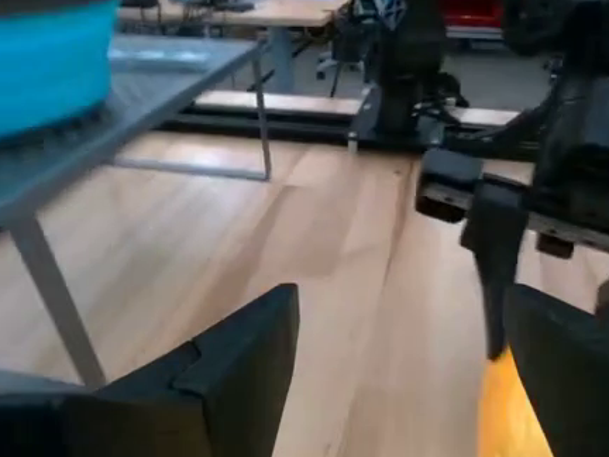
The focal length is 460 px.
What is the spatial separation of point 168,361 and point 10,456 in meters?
0.033

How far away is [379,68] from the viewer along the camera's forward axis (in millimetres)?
550

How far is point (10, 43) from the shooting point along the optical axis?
0.233 metres

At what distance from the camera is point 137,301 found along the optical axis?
0.393 meters

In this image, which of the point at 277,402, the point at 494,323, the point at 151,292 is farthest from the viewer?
the point at 151,292

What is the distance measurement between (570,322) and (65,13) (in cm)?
26.7

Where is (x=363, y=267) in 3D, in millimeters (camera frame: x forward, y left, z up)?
(408, -54, -35)

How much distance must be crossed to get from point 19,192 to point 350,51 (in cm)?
191.2

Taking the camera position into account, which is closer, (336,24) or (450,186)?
(450,186)

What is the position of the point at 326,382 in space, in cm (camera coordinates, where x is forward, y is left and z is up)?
(31.0, -1.6, -10.5)

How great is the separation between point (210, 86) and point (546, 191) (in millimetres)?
278

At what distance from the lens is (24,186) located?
23.7 centimetres

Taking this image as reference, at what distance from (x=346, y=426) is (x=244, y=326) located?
0.751 feet

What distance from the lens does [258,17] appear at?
70.55 inches

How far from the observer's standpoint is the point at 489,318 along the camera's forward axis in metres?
0.231

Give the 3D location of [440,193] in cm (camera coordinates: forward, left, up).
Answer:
(25.3, -7.8, 2.0)

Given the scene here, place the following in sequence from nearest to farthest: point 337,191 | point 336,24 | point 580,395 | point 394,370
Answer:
1. point 580,395
2. point 394,370
3. point 337,191
4. point 336,24

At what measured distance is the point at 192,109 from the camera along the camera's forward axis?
71.3cm

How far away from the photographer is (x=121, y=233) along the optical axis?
0.479m

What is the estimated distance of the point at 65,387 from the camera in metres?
0.326

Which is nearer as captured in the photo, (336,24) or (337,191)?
(337,191)

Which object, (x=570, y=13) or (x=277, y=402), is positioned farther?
(x=570, y=13)

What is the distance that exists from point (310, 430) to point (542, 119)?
44.8 cm
